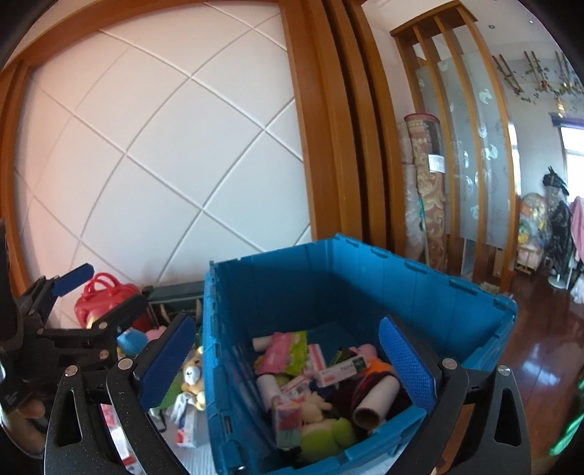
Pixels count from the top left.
Query: Say the depth of point [478, 211]. A rough figure will do.
Result: approx. 934 mm
Query: Say the depth of point [231, 380]. A rough figure will do.
Result: approx. 216 mm
Query: Say the depth of point [465, 287]. A rough figure will do.
Result: approx. 280 mm
